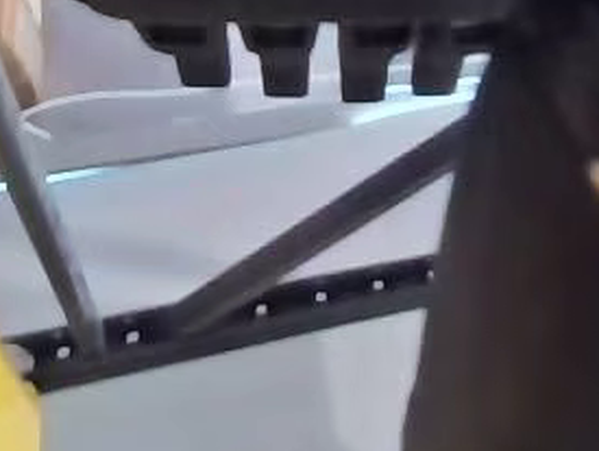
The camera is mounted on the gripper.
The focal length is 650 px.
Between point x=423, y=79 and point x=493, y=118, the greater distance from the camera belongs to point x=423, y=79.
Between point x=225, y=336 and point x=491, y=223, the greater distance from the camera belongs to point x=225, y=336.
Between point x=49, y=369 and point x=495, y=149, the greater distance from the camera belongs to point x=49, y=369.
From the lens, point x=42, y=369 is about 0.636 m away.
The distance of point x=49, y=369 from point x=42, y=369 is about 0.006 m.
